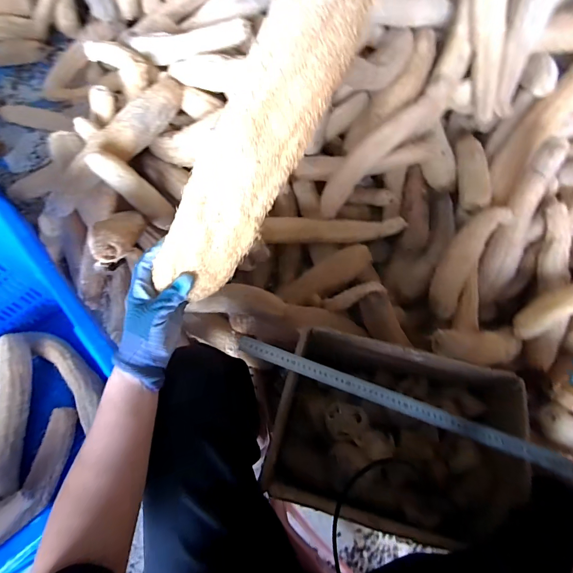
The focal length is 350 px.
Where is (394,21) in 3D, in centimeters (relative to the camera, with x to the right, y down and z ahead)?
(23.3, -57.4, 76.4)

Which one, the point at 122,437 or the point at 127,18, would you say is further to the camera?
the point at 127,18

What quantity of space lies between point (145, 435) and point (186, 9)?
138.2 cm

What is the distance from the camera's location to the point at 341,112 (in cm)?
98.3

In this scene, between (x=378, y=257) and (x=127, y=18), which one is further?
(x=127, y=18)

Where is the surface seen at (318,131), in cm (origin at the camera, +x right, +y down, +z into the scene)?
(9.1, -43.4, 98.9)

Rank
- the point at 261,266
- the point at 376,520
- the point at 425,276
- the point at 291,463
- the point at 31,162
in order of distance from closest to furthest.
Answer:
the point at 376,520 → the point at 291,463 → the point at 425,276 → the point at 261,266 → the point at 31,162

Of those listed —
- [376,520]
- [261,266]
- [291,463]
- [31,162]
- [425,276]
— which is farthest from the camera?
[31,162]

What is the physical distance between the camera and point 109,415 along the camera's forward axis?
1.231 ft

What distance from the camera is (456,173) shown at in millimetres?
911

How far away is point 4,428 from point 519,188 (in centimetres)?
127.5

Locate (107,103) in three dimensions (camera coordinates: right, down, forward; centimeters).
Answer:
(-43.0, -44.1, 84.3)

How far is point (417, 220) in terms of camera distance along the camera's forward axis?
0.917m

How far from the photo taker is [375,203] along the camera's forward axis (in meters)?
0.971

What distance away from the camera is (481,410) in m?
0.683

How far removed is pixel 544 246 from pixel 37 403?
1.291 m

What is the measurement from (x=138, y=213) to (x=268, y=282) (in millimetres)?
390

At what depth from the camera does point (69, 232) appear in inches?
35.79

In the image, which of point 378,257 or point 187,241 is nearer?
point 187,241

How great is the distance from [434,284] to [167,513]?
2.260 ft

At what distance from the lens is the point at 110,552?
35.1 centimetres

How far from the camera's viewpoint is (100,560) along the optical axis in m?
0.342

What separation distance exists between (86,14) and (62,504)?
1.699 metres
